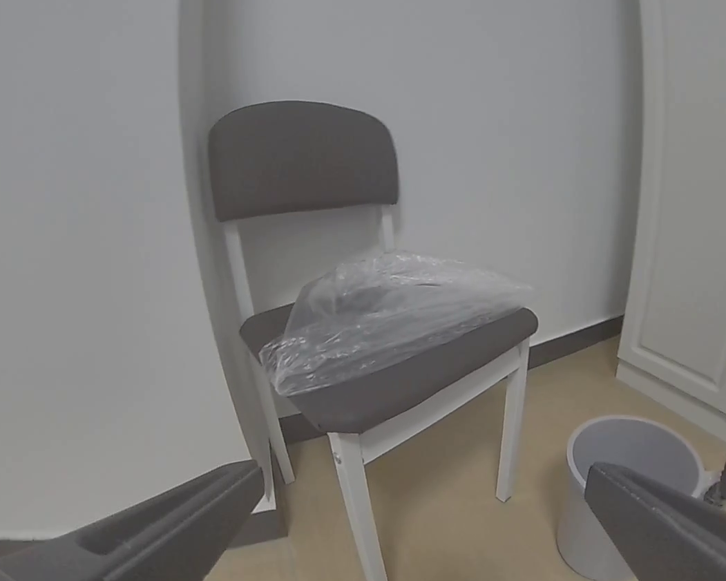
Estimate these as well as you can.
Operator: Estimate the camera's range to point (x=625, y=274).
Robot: 116.2cm
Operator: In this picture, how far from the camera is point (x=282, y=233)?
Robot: 77.1cm
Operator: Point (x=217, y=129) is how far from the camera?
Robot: 55.6cm
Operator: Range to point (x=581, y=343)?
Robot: 117.7cm
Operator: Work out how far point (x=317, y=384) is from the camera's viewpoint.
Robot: 37.5cm
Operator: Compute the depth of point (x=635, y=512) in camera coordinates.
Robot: 5.7cm
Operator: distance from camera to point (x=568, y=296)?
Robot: 109.1cm
